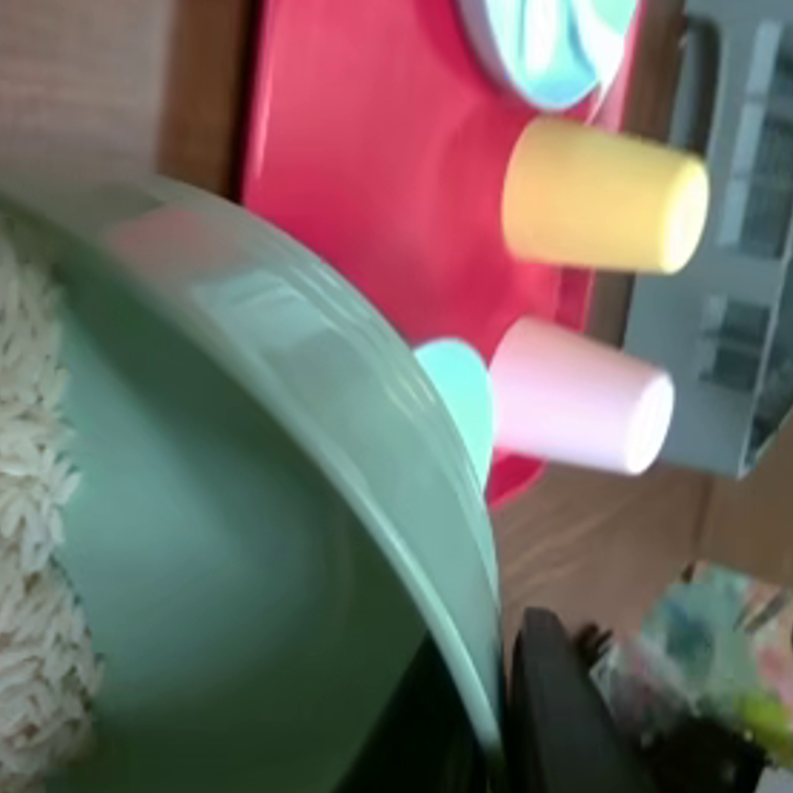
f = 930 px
Give the true size of the yellow cup at (602, 190) along its longest axis. Answer: 3.8 in
Before I do anything, I need to know how wide the yellow cup at (602, 190) is. Answer: 2.5 in
